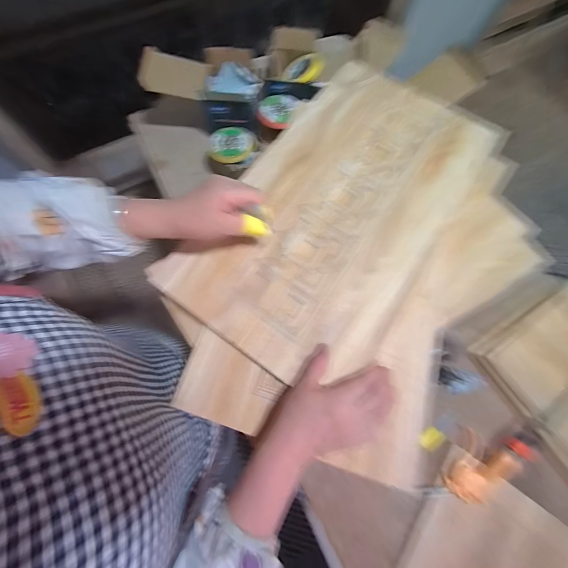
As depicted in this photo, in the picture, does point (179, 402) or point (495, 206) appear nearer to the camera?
point (179, 402)

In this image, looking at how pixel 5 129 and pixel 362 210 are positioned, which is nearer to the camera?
pixel 362 210

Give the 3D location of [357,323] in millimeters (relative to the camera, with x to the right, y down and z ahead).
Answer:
(103, 55, 339)

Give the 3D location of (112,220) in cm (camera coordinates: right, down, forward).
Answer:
(-19.9, -7.3, 28.2)

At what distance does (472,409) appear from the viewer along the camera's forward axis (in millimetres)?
558

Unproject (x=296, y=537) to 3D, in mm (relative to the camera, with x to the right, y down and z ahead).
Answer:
(55, 1091, 1046)

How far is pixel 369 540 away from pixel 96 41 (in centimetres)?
200.7

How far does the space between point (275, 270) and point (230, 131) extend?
0.477 m

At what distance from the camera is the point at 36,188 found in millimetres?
259

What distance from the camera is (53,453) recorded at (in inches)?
6.05

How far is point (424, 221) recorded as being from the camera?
1.258 ft

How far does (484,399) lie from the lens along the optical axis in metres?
0.565

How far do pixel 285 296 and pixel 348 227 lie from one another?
0.151m

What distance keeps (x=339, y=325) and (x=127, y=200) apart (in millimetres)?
316

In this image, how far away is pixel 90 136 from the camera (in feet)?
4.346

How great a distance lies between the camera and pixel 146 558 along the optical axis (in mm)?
164

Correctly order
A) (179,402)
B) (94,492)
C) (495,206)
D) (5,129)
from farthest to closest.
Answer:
(5,129), (495,206), (179,402), (94,492)

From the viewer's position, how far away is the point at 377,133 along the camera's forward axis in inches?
17.28

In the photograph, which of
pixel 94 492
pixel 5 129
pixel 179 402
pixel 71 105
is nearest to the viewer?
pixel 94 492

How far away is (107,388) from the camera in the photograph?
20.0 centimetres

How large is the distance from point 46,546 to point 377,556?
0.571m

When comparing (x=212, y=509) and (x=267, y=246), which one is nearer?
(x=212, y=509)

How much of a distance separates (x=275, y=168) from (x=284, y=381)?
0.338 m
